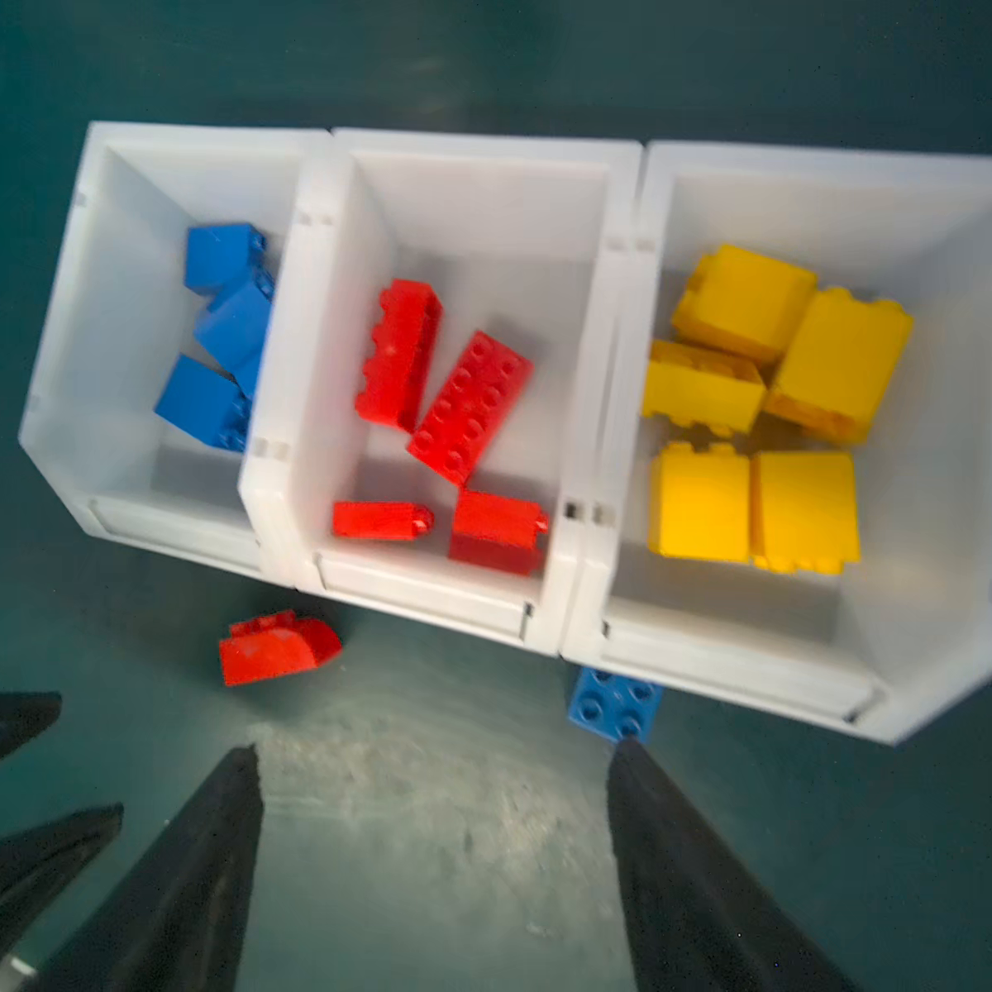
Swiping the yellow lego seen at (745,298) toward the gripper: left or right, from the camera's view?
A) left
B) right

A

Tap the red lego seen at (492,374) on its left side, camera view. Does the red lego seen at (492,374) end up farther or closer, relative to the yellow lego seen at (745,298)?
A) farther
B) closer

B

